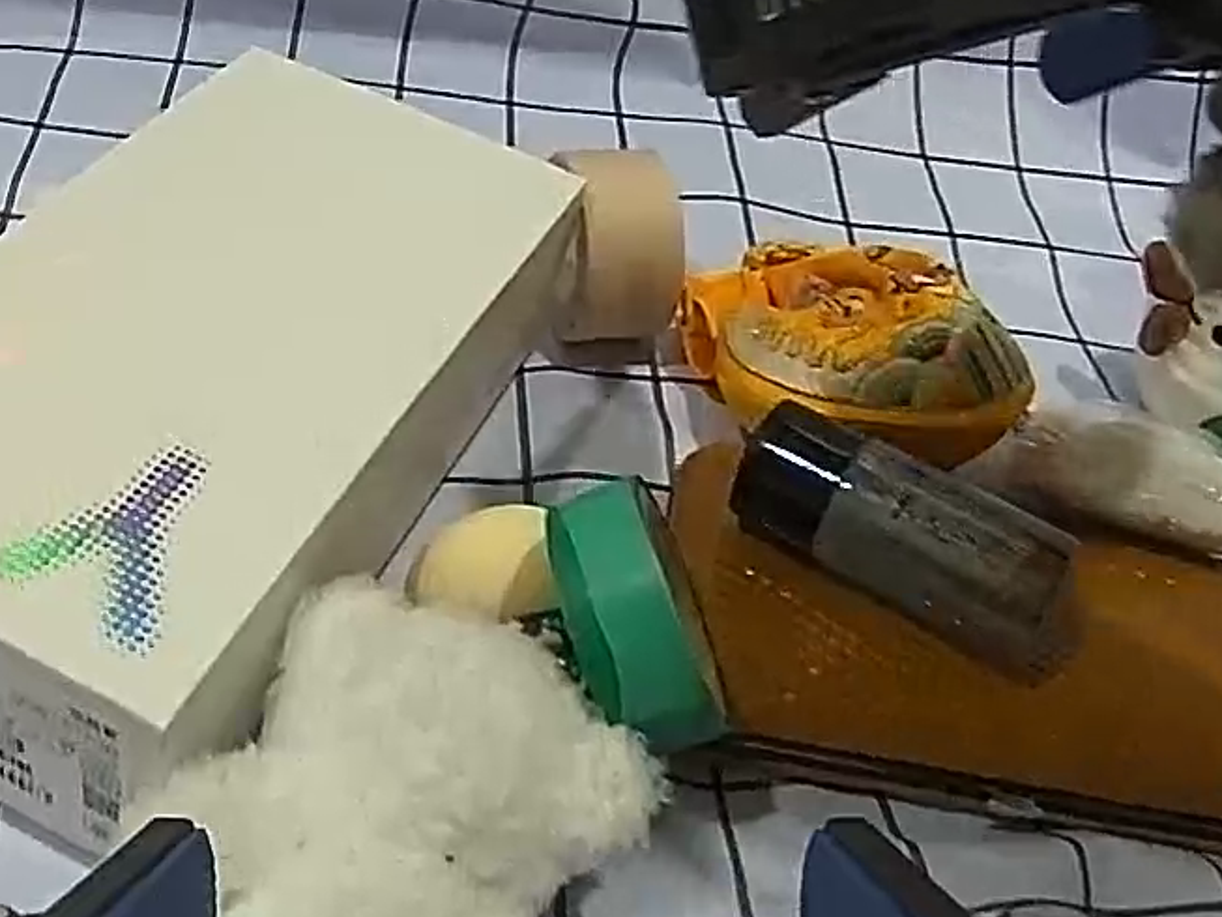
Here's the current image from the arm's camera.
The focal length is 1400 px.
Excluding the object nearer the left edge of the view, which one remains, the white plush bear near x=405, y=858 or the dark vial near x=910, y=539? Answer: the dark vial
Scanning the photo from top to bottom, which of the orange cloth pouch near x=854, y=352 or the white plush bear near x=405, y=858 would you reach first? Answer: the orange cloth pouch
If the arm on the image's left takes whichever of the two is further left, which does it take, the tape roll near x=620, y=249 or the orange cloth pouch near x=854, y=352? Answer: the tape roll
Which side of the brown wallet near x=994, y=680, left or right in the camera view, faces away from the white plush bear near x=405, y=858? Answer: right
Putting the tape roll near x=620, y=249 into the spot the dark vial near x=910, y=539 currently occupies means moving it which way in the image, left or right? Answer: right
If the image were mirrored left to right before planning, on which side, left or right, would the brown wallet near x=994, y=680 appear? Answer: left
